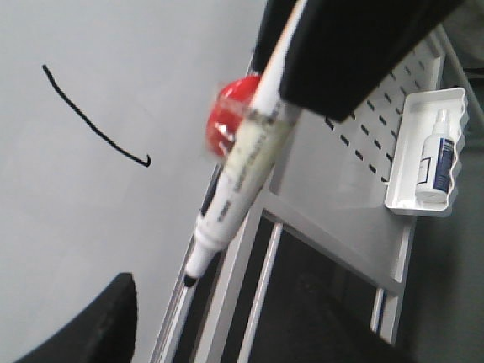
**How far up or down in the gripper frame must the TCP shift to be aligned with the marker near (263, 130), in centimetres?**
up: 4.5

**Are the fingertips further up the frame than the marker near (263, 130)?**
no

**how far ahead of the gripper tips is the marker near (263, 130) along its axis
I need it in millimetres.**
17

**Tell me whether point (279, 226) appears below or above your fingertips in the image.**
above

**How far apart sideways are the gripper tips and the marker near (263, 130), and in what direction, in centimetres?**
right: 1.4

